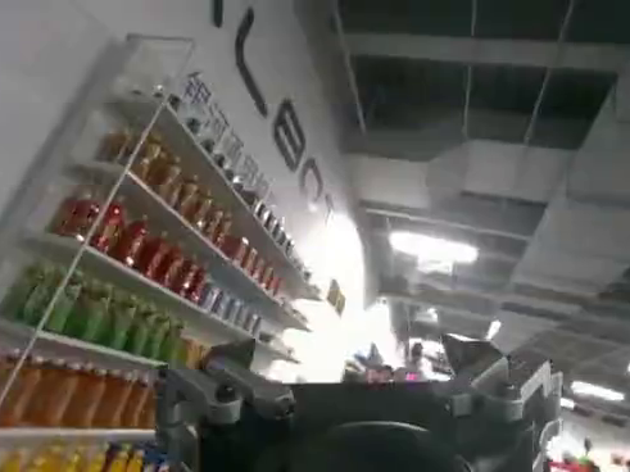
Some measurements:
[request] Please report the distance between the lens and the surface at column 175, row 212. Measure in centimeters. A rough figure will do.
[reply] 186 centimeters
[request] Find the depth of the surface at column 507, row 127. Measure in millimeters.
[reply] 4024 millimeters
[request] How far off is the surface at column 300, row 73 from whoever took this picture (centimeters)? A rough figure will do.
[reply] 347 centimeters
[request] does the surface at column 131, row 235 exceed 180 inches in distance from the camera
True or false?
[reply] False
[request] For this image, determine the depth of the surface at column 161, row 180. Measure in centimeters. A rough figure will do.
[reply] 184 centimeters
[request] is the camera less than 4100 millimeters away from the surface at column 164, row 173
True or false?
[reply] True
